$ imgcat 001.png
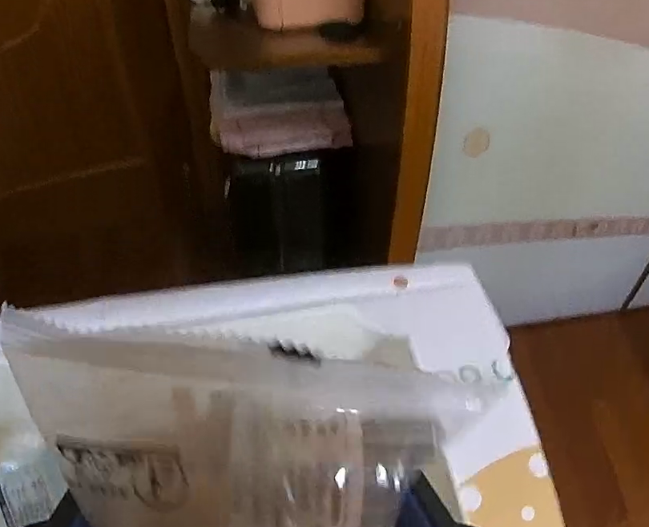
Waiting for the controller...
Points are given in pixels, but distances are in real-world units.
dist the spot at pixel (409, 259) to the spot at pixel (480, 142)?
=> 277 mm
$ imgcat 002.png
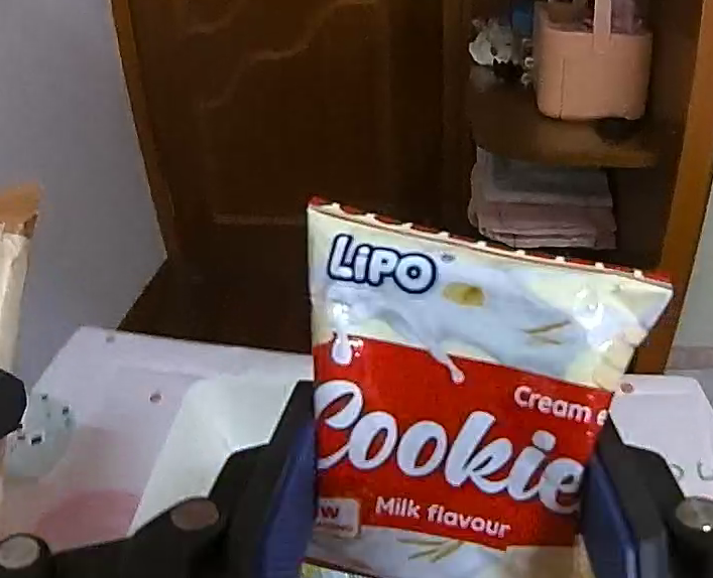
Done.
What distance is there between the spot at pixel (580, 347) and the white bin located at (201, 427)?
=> 412 mm
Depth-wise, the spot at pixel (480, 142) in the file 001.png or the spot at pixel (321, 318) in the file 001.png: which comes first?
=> The spot at pixel (321, 318) in the file 001.png
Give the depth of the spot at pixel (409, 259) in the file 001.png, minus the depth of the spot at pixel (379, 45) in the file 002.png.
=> -415 mm
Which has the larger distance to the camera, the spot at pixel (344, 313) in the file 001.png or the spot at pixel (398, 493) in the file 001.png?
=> The spot at pixel (344, 313) in the file 001.png
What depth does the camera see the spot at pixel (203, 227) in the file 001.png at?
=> 1462 mm
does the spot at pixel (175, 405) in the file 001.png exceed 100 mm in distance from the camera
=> No
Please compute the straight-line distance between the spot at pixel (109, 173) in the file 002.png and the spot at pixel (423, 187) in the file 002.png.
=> 837 mm
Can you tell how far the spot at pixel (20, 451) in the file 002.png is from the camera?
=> 527 mm
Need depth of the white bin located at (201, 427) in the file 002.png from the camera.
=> 463 mm
